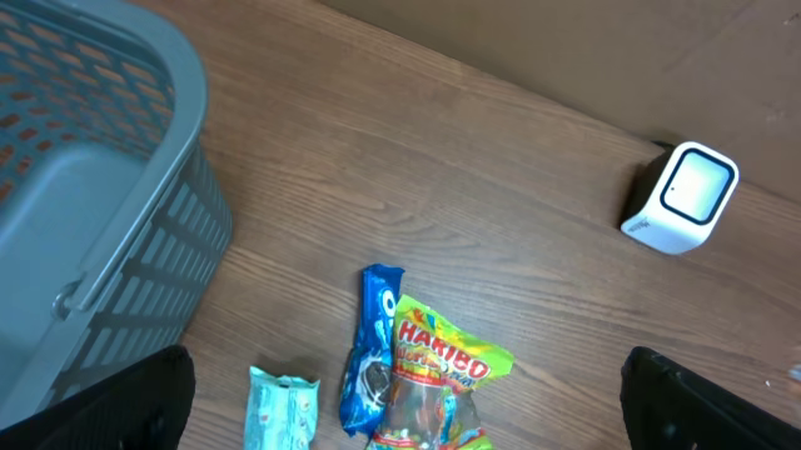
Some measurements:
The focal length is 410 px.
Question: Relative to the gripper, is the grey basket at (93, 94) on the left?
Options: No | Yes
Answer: Yes

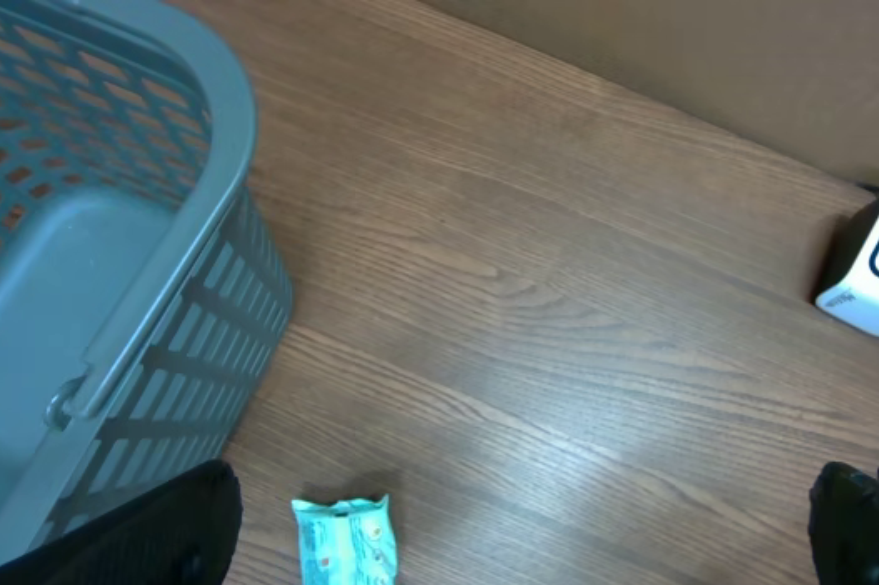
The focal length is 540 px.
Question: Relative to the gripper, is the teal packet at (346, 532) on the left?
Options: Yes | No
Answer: Yes

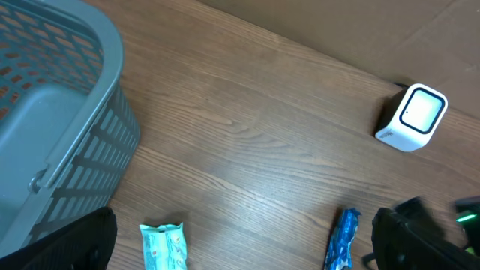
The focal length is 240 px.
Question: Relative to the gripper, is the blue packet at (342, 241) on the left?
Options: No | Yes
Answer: No

